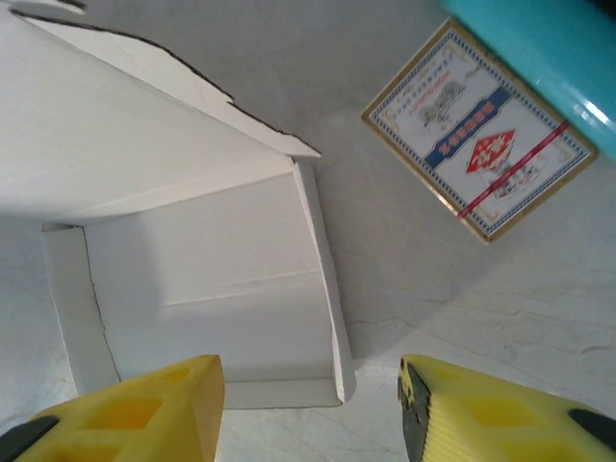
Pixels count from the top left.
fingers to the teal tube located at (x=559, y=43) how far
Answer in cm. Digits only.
15.3
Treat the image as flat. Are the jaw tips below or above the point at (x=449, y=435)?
above
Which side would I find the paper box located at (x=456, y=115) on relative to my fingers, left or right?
right
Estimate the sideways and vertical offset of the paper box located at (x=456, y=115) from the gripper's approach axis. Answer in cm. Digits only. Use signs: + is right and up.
[6.8, 4.5]
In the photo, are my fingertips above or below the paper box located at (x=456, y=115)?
below
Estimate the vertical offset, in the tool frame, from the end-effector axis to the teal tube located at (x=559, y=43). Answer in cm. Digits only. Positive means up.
7.4
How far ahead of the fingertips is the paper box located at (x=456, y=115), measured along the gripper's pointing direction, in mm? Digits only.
111
